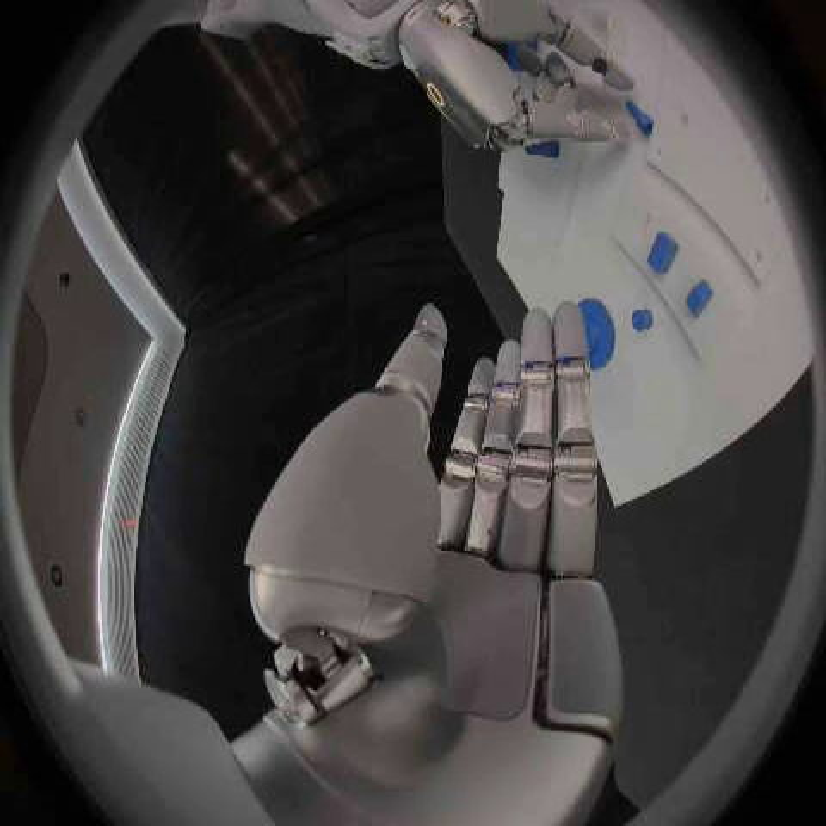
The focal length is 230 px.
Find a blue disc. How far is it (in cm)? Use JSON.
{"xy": [601, 331], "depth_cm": 16.4}
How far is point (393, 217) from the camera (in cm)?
102.4
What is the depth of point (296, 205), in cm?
93.4
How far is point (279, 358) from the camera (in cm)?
86.0
